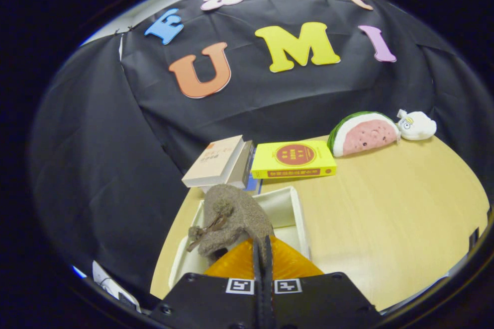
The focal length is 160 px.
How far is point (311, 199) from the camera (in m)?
0.427
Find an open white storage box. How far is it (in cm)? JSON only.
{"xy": [297, 217], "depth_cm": 21.8}
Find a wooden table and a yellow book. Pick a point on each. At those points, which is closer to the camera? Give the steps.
Wooden table: at (393, 217), depth ≈ 27.6 cm
Yellow book: at (293, 159), depth ≈ 51.1 cm
Depths: 27.6 < 51.1
Closer to the camera: wooden table
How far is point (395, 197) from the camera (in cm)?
32.1
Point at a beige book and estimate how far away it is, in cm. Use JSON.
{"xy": [216, 160], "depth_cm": 52.9}
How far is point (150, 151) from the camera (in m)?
0.744
